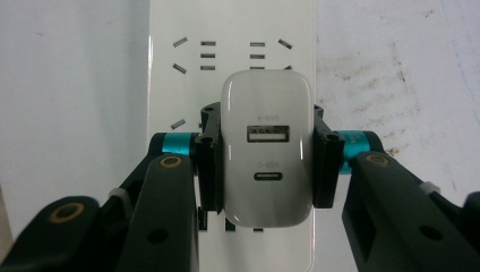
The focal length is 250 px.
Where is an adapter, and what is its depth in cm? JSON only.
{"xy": [267, 104], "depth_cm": 9.2}
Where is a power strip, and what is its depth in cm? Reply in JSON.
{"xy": [217, 37], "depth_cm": 12.5}
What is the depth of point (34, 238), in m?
0.049
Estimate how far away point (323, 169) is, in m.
0.087
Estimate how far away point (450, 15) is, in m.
0.157
